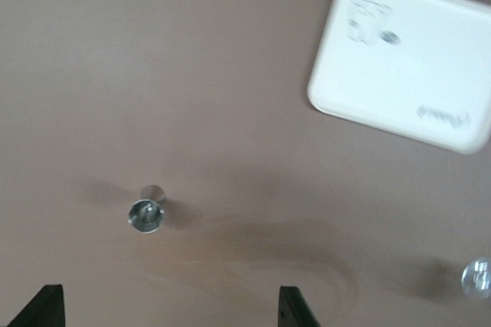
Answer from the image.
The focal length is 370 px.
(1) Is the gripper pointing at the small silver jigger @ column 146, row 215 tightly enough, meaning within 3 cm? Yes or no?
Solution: no
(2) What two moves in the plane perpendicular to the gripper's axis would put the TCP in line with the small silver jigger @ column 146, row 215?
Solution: 0.057 m left and 0.032 m down
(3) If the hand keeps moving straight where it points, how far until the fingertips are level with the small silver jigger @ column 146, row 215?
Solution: approximately 0.348 m
